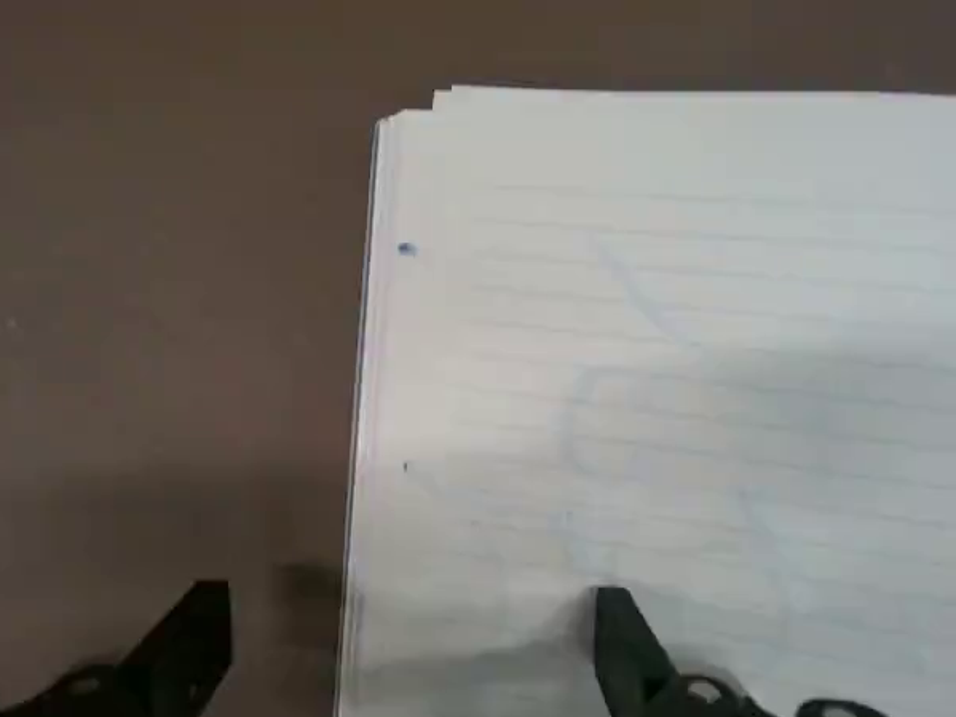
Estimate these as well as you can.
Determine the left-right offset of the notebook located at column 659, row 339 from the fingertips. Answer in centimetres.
right: 5.7
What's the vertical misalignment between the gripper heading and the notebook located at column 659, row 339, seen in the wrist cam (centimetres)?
up: 6.4
